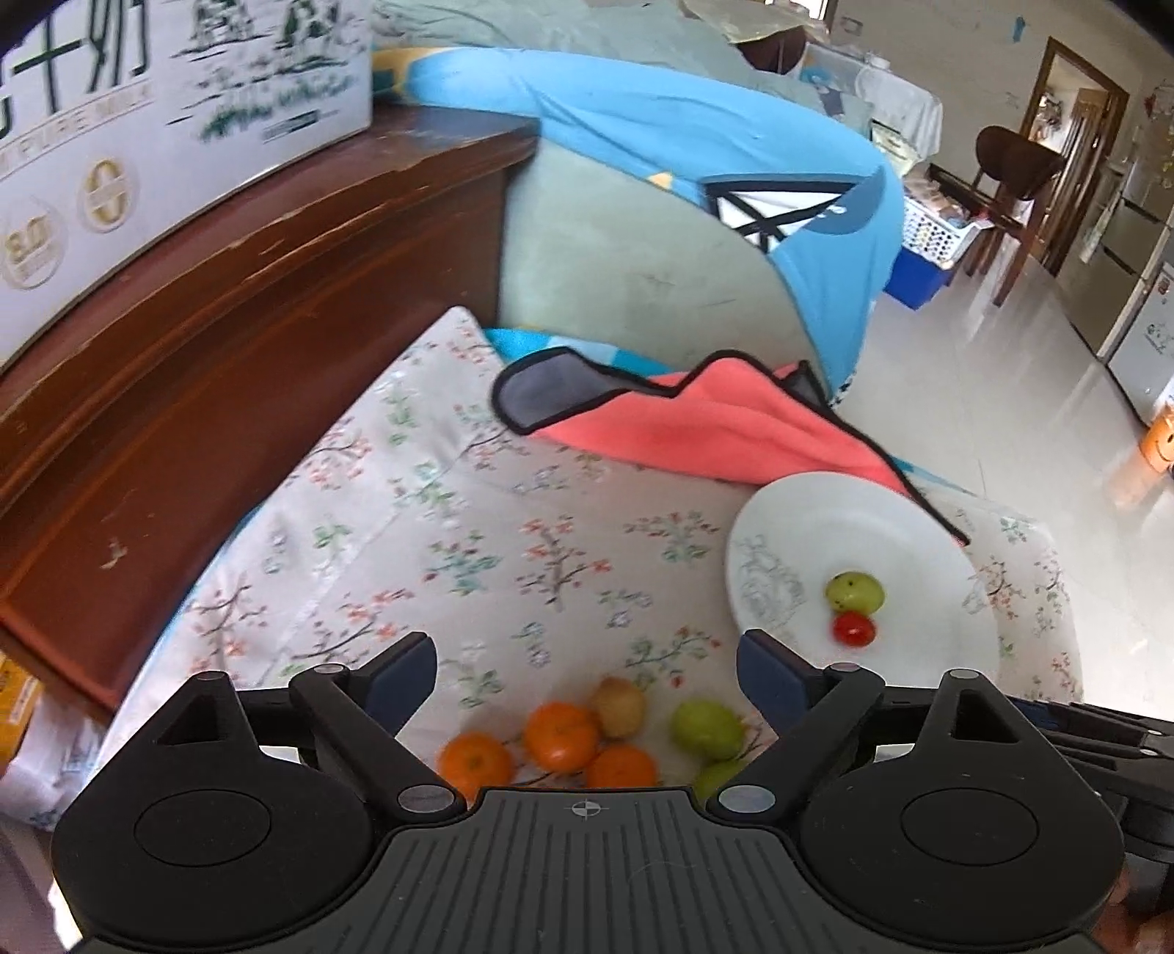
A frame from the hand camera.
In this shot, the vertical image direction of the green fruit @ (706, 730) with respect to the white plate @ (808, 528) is down.
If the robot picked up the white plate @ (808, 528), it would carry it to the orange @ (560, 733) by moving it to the left in the frame.
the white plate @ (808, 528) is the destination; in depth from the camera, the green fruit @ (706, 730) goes farther
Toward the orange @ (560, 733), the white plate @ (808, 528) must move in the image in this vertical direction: down.
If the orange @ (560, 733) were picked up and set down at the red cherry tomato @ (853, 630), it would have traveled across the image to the right.
